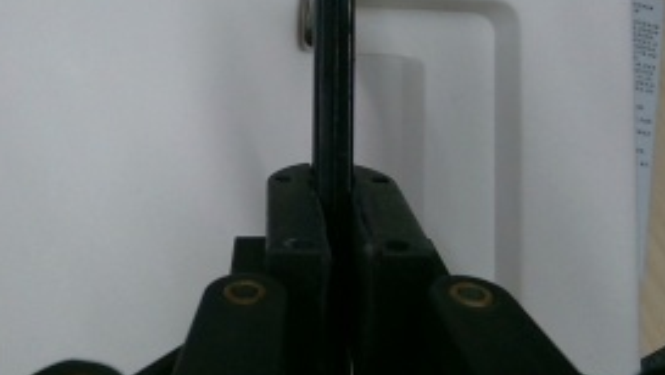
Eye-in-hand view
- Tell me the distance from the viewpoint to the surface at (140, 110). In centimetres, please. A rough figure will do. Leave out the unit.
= 14
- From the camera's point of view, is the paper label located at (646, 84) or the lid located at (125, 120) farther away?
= paper label
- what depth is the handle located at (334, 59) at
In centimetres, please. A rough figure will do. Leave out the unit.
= 9
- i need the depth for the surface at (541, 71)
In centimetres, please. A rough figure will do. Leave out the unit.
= 15
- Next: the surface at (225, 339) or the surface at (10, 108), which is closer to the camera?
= surface at (225, 339)
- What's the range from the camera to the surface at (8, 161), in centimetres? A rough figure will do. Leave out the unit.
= 13
